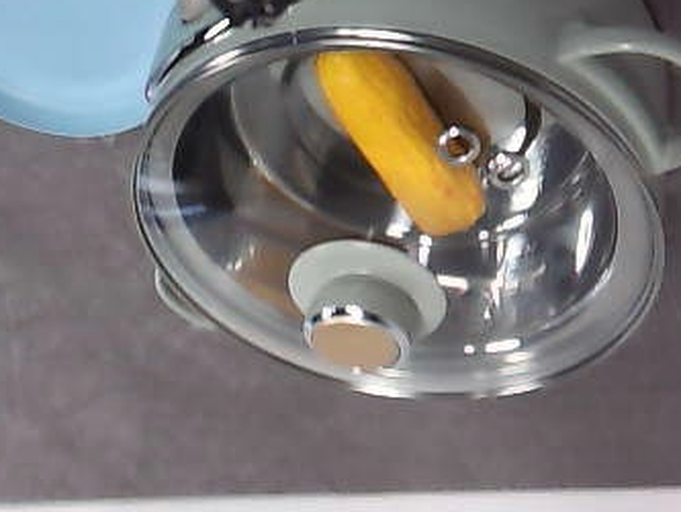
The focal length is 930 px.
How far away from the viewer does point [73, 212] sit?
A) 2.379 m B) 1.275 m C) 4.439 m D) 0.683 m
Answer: D
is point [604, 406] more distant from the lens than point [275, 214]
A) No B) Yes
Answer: B
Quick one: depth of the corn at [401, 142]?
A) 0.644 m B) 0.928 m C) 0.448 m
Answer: C
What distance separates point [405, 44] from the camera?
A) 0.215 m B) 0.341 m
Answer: B
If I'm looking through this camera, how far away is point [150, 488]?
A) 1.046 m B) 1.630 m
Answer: A
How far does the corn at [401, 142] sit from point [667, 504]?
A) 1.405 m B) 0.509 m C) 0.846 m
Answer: B
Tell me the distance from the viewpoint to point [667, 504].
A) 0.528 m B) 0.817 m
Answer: B
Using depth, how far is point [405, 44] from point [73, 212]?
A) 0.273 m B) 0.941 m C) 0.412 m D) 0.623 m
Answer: C
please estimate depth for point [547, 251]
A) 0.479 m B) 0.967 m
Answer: A
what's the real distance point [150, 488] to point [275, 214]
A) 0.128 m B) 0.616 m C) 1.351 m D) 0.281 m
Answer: B
